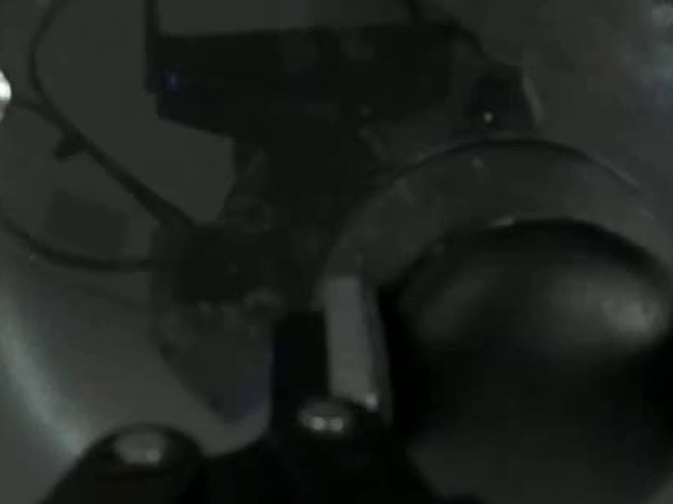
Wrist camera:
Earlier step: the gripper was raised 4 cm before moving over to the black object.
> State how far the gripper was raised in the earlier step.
4 cm
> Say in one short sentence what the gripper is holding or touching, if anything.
The gripper is right beside a smooth black rounded object, but it's too dark to tell whether it is touching it.
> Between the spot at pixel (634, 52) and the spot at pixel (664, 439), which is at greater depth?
The spot at pixel (634, 52) is deeper.
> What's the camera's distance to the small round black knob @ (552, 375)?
I'd estimate 156 millimetres.
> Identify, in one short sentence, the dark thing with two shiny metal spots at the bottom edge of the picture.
It looks like part of the robot's own gripper, with shiny screw heads or similar metal fittings.
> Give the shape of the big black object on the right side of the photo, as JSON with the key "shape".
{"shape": "round"}
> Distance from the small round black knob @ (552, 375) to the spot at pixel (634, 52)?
roughly 77 millimetres
